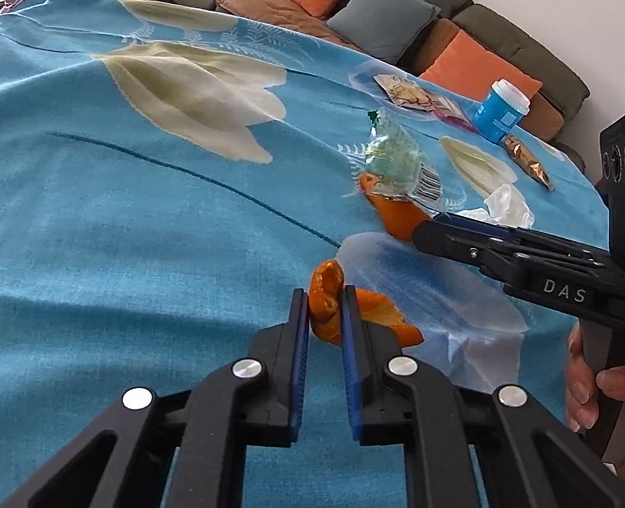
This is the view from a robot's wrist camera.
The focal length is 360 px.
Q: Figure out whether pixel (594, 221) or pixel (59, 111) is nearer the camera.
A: pixel (59, 111)
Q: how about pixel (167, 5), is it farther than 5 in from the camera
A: Yes.
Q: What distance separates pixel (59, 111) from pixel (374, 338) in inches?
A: 7.8
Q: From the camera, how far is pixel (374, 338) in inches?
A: 3.7
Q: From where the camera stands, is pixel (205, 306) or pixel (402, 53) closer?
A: pixel (205, 306)
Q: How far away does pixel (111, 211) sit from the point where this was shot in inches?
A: 5.6
